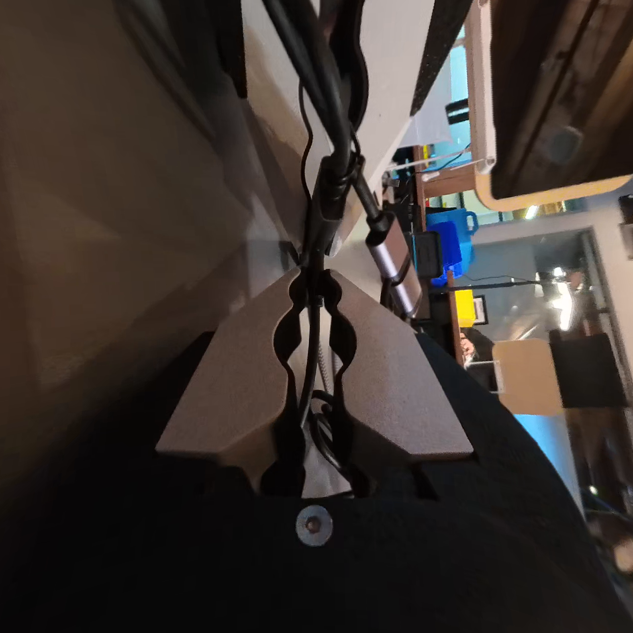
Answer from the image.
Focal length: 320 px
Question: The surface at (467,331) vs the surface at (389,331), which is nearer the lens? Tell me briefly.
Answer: The nearer one is the surface at (389,331).

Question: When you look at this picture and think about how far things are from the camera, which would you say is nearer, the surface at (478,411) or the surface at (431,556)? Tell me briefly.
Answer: Looks like the surface at (431,556).

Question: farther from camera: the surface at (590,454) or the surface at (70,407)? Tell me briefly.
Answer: The surface at (590,454) is further.

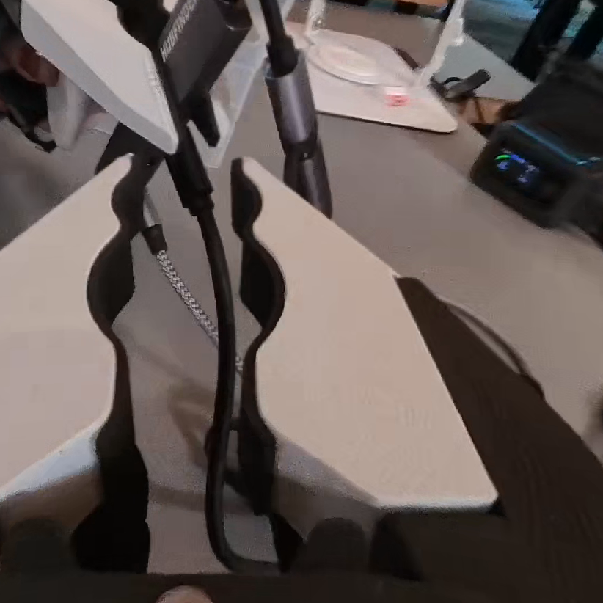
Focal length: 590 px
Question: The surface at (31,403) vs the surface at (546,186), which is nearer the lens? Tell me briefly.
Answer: The nearer one is the surface at (31,403).

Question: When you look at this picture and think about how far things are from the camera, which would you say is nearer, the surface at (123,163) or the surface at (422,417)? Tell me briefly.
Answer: Looks like the surface at (422,417).

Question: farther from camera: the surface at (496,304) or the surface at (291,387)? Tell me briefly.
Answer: The surface at (496,304) is further.

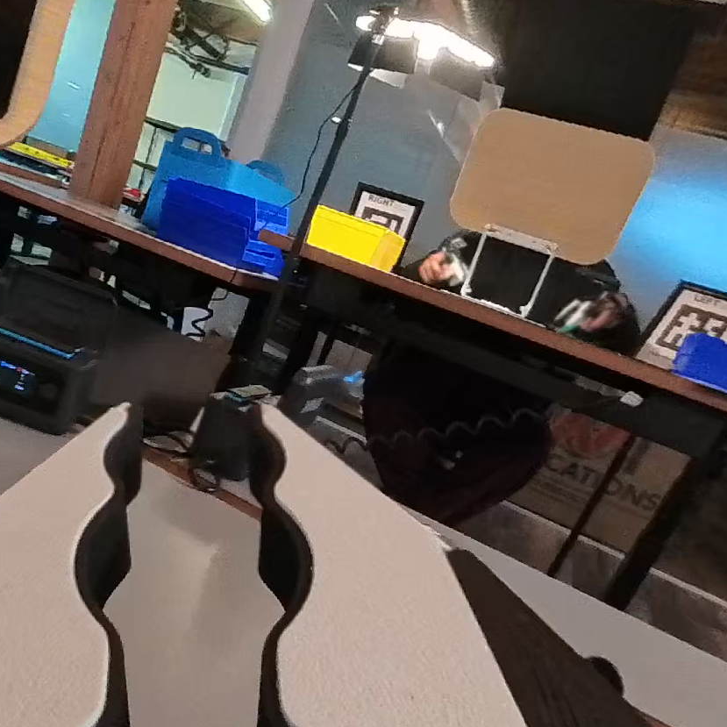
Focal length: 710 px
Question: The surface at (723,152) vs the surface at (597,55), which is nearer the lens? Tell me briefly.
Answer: The nearer one is the surface at (597,55).

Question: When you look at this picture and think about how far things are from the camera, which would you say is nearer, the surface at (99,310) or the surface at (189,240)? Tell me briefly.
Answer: Looks like the surface at (99,310).

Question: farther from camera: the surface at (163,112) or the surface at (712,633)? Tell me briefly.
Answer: The surface at (163,112) is further.

